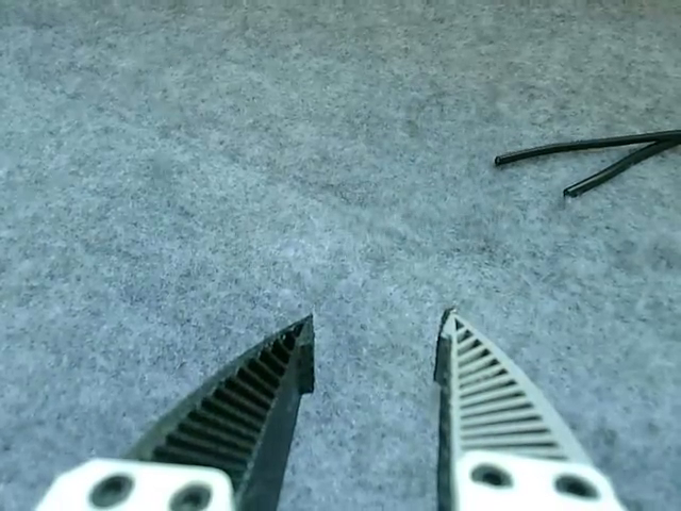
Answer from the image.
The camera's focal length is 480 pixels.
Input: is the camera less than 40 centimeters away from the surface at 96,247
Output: yes
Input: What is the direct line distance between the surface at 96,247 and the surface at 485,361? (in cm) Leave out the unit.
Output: 16.7
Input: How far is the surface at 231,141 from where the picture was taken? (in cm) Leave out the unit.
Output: 23.2
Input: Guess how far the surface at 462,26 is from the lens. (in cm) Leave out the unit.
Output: 27.2
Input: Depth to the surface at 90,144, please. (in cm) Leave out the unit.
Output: 23.3
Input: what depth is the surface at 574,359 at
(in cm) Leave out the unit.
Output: 17.4
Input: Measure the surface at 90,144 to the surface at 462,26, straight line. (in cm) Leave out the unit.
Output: 20.8
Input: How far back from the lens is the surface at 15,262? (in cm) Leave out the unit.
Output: 20.0
